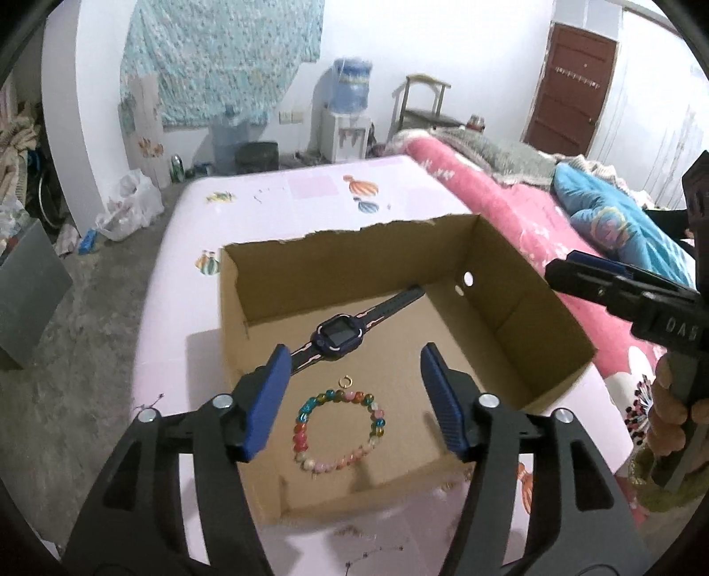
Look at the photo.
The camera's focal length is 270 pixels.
[INFO] nearest pick (pixel (x=529, y=396), pixel (x=208, y=279)): pixel (x=529, y=396)
[INFO] camera-to-pixel (x=453, y=78) distance: 1.666m
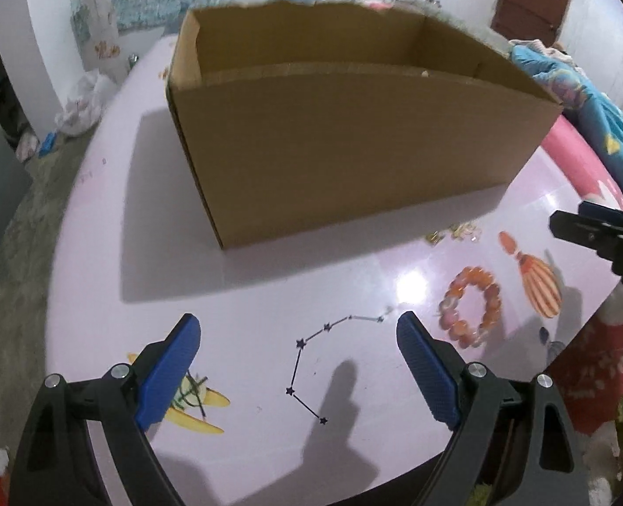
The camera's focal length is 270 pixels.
[INFO] nearest pick (pixel (x=217, y=170), pixel (x=197, y=212)): pixel (x=217, y=170)
[INFO] camera-to-pixel (x=232, y=66) distance: 0.233m
